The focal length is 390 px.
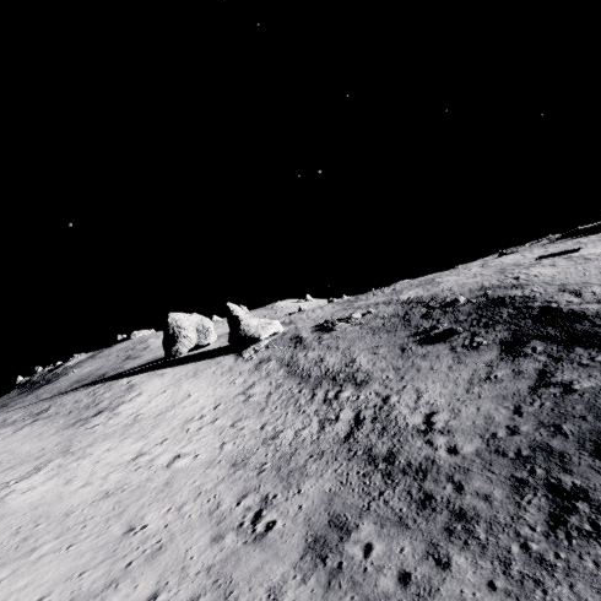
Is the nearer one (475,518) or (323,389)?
(475,518)

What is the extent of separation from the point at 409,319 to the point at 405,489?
2765 cm

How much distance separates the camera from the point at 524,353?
24.8 meters

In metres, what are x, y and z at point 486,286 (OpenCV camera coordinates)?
(19.89, -1.44, 42.30)

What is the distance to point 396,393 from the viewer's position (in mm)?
25921

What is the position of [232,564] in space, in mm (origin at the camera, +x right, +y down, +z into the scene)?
(-2187, 8478, 12818)

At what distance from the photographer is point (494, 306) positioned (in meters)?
35.6

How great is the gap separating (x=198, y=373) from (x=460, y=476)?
3325 centimetres

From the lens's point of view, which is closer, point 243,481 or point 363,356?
point 243,481

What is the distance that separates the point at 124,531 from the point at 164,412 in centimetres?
1687

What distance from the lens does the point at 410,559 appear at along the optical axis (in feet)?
34.9

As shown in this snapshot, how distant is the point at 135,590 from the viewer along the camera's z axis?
12454mm

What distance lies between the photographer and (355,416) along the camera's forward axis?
24512 millimetres

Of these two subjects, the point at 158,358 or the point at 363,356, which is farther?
the point at 158,358

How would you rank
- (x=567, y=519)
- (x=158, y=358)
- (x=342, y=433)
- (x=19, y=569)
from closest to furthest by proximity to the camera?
(x=567, y=519) → (x=19, y=569) → (x=342, y=433) → (x=158, y=358)

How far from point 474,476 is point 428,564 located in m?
4.84

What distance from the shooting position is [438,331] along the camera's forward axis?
3417 centimetres

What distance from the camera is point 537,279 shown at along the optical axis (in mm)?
38760

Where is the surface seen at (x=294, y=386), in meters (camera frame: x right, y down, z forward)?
(-0.48, 7.24, 32.88)

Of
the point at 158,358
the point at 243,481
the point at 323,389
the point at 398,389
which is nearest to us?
the point at 243,481

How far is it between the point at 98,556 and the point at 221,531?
15.3 ft

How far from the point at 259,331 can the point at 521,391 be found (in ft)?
107

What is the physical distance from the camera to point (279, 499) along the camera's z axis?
16709 millimetres
